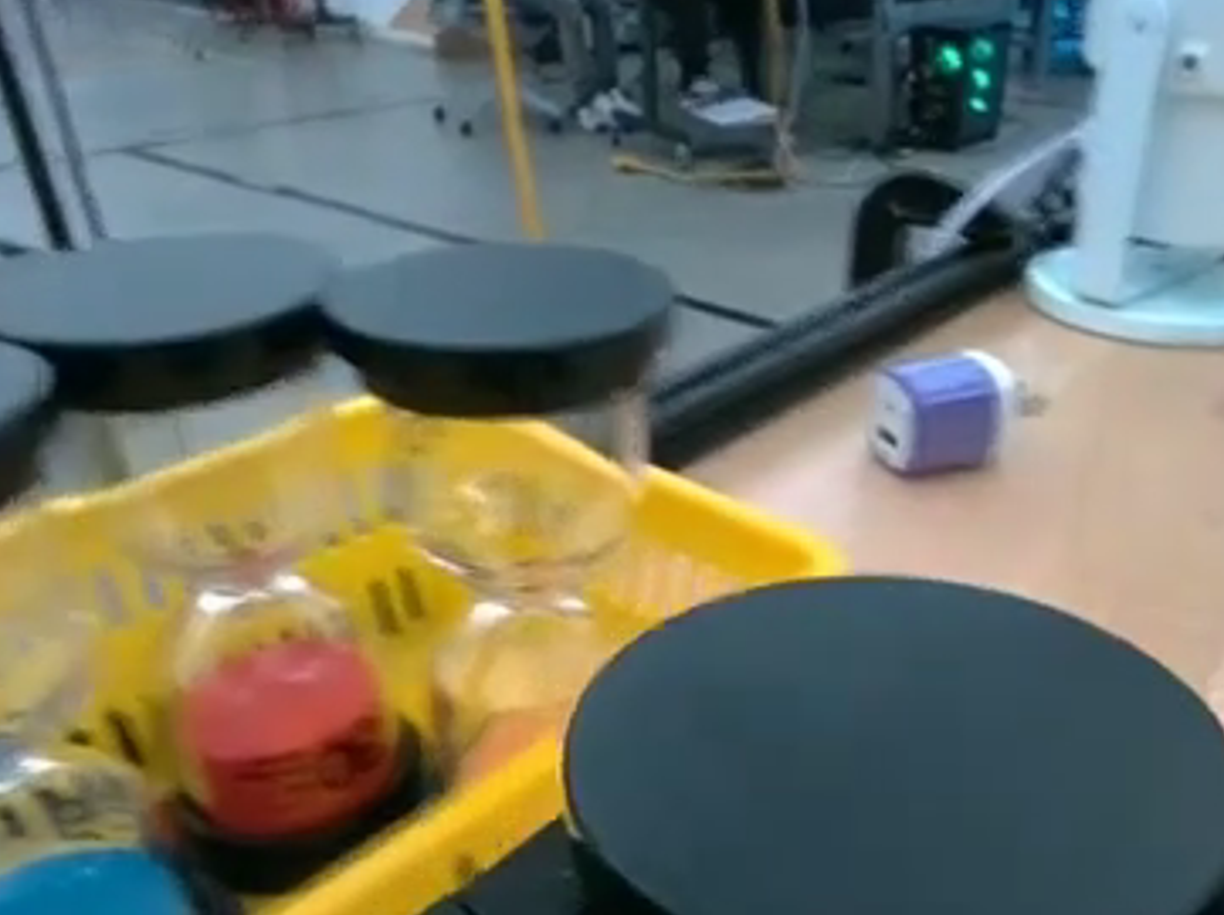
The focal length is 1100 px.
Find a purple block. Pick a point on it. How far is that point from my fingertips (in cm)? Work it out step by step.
Where the fingertips would meet: pixel (856, 793), depth: about 11.0 cm
Purple block: pixel (944, 411), depth: about 31.4 cm
Ahead = object depth - fingertip depth = 31.4 - 11.0 = 20.4 cm
Right of the fingertips: about 4.4 cm
Down from the fingertips: about -7.3 cm
Distance = sqrt(ahead^2 + right^2 + down^2) = sqrt(20.4^2 + 4.4^2 + (-7.3)^2) = 22.1 cm
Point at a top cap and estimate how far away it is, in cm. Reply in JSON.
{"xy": [913, 896], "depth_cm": 6.8}
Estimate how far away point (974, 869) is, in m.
0.07
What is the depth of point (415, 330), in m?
0.13
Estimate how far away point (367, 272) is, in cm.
14.8
